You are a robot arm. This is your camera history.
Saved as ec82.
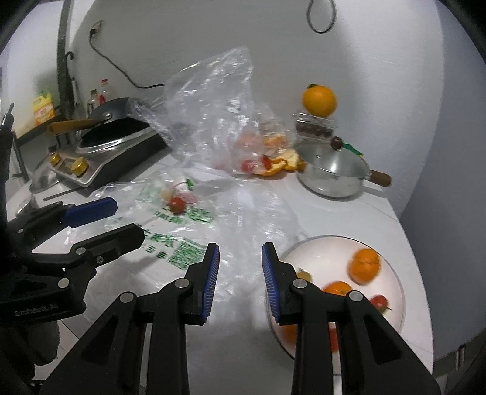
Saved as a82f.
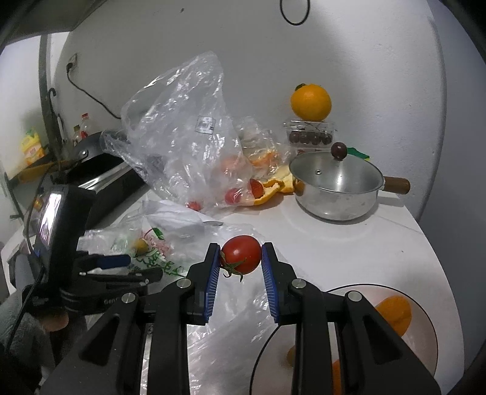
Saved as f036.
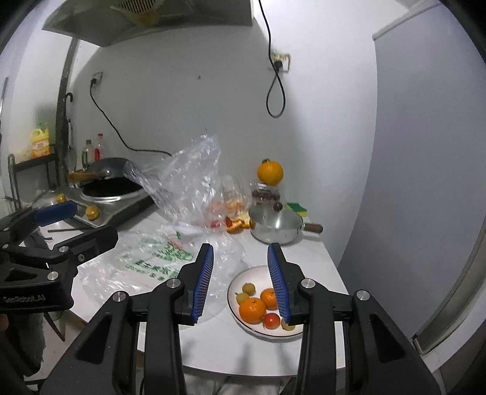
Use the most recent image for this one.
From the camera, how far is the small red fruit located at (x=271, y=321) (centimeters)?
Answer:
25.0
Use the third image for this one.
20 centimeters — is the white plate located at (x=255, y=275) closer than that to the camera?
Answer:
no
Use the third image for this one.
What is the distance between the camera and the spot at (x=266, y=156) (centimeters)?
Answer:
75.8
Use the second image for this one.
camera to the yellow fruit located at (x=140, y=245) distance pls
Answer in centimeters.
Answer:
24.1
